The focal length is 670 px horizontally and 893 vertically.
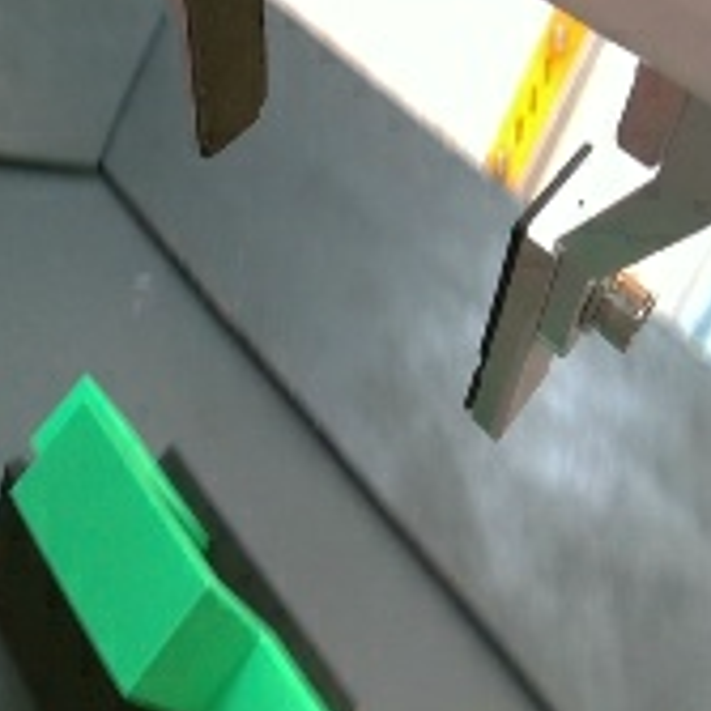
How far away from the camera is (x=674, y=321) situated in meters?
0.496

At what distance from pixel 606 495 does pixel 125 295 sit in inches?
12.65

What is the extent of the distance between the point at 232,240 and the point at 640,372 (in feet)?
0.962

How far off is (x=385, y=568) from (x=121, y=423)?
0.184 meters

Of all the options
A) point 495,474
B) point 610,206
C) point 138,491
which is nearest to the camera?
point 610,206

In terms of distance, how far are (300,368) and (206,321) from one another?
0.075m

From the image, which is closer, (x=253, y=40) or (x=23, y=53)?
(x=253, y=40)

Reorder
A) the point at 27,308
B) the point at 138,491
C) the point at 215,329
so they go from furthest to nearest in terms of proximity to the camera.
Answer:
1. the point at 215,329
2. the point at 27,308
3. the point at 138,491

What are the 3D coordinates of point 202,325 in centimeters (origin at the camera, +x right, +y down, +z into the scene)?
(-10.9, -1.6, 46.8)

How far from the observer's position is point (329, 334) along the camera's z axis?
0.468m

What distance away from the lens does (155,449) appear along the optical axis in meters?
0.353

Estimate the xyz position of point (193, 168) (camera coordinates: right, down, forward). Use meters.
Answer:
(-0.131, -0.114, 0.534)

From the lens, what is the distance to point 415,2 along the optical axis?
1.958 feet

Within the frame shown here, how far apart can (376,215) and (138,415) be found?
218 mm

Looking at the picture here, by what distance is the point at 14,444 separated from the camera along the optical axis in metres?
0.303

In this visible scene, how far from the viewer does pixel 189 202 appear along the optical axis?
1.712ft

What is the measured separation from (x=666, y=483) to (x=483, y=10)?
330mm

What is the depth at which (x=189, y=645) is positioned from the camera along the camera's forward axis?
18.1 centimetres

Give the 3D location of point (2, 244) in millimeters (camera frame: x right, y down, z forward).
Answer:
(-225, -53, 408)

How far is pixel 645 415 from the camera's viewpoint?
0.427m

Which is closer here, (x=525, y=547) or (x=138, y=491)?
(x=138, y=491)

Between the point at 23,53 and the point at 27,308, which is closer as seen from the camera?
the point at 27,308

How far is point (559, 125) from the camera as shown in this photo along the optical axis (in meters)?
0.538
